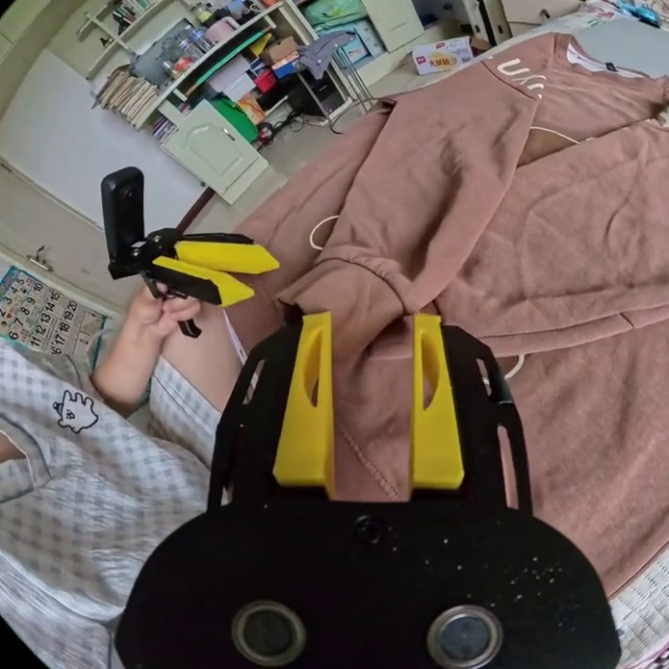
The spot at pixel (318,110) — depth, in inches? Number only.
65.3
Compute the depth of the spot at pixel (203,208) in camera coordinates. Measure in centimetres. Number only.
237.1
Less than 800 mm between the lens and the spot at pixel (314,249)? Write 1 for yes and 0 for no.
1
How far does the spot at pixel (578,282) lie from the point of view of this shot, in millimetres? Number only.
167
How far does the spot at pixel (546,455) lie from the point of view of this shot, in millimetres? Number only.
158
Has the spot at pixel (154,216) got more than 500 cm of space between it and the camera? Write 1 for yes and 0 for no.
0
